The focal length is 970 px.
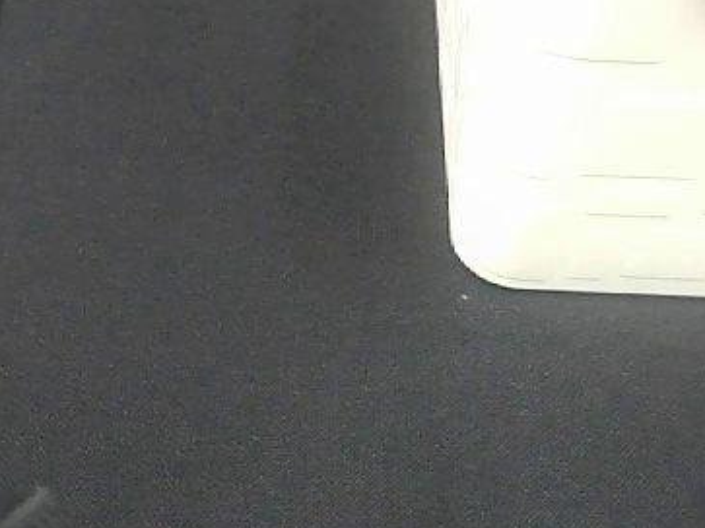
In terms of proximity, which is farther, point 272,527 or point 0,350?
point 0,350

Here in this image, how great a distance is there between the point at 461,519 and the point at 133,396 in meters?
0.15

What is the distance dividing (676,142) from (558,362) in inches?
4.43

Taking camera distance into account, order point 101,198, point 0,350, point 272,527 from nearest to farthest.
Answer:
1. point 272,527
2. point 0,350
3. point 101,198

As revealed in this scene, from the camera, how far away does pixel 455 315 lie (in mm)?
450

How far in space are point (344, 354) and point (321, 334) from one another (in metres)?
0.01

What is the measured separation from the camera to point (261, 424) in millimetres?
407

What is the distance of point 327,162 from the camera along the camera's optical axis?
1.683 feet

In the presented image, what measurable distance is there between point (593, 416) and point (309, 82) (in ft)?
0.83

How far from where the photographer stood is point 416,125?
0.54 m

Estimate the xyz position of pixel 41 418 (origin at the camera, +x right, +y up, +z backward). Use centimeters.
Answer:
(-12.9, -6.4, -40.5)

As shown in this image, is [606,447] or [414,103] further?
[414,103]

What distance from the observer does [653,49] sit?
343 millimetres

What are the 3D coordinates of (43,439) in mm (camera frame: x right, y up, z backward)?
(-126, -72, -398)

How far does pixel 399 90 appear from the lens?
1.815ft

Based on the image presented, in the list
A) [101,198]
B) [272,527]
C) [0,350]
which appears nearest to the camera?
[272,527]

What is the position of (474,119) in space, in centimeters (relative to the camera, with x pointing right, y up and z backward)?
(5.0, 5.9, -40.0)

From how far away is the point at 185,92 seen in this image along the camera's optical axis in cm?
54.3

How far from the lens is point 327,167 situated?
0.51m

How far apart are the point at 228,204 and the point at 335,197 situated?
54mm

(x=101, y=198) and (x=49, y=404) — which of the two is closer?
(x=49, y=404)

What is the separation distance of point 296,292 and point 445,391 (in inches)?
3.38

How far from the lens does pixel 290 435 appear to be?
404 mm
